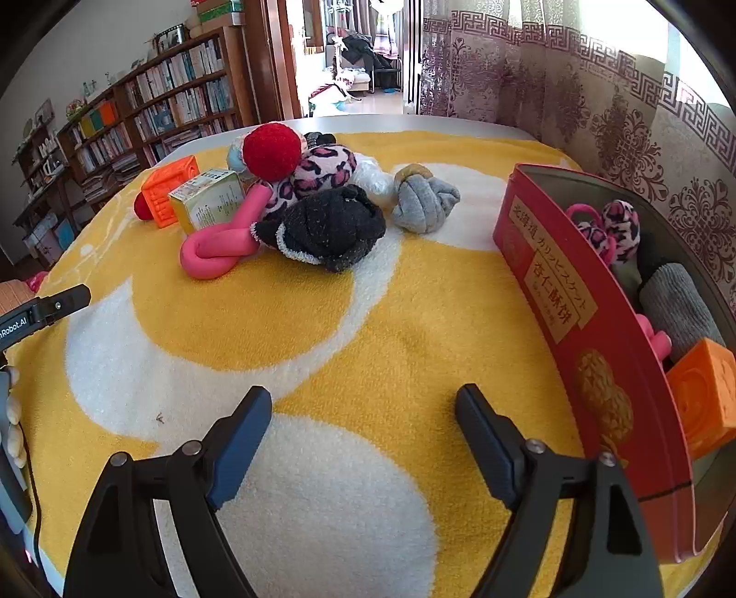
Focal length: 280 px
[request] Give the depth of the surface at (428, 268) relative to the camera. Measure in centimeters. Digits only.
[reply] 16.9
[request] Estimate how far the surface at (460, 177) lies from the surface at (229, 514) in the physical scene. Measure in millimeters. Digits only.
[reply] 313
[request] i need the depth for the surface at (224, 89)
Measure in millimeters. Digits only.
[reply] 1002
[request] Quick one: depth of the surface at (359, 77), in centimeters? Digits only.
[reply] 295.3
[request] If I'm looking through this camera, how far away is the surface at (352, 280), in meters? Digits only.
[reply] 0.165
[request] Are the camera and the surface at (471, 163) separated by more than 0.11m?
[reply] yes
